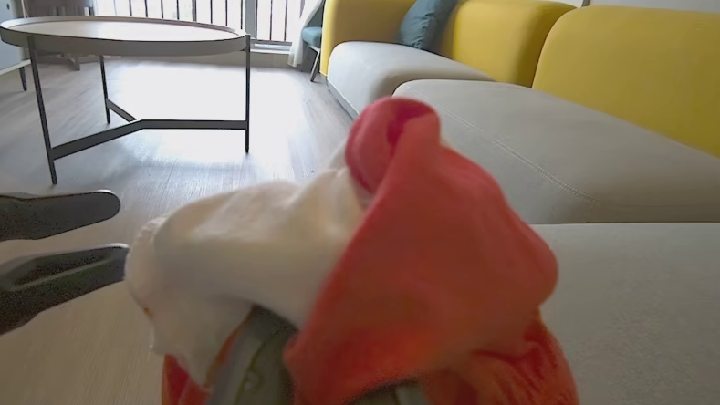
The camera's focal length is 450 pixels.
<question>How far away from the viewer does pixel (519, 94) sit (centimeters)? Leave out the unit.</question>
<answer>145.0</answer>
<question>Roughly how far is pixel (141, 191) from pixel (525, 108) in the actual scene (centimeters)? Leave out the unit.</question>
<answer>115.2</answer>
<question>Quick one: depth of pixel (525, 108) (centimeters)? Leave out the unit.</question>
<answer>126.1</answer>
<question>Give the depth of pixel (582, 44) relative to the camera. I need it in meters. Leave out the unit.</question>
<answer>1.487</answer>
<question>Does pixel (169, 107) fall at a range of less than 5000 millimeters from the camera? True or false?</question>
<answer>True</answer>
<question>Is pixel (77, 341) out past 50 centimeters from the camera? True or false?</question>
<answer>True</answer>
